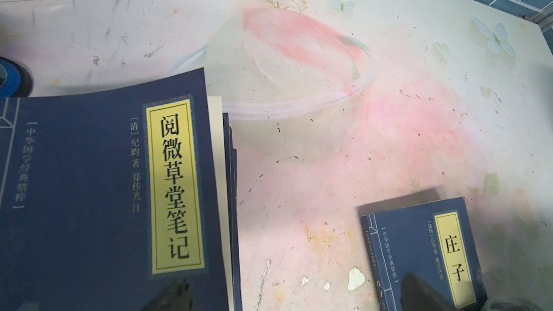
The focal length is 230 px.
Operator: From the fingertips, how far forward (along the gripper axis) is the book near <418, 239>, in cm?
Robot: About 11.2 cm
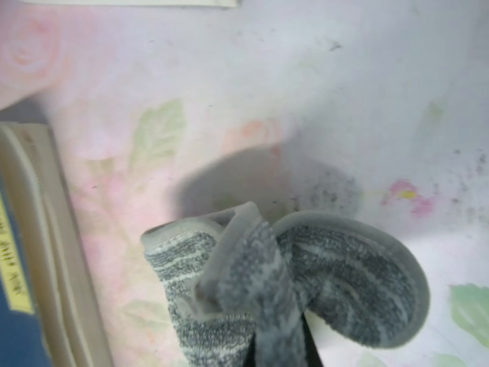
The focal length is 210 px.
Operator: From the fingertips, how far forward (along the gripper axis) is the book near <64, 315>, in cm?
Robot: About 1.9 cm
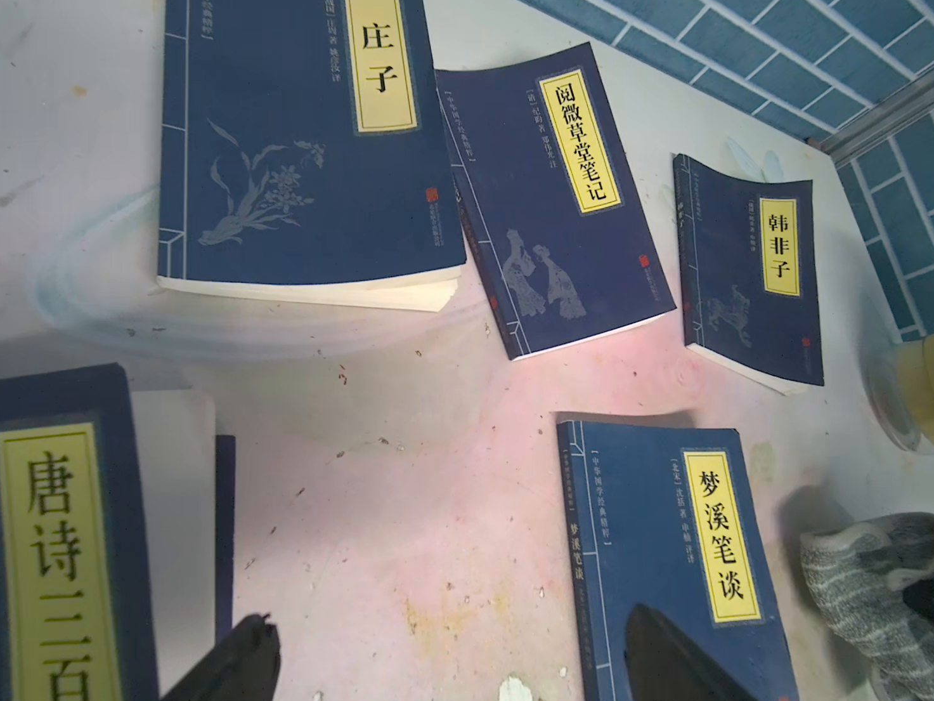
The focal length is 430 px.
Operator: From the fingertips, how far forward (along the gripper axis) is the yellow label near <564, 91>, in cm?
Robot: About 27.5 cm
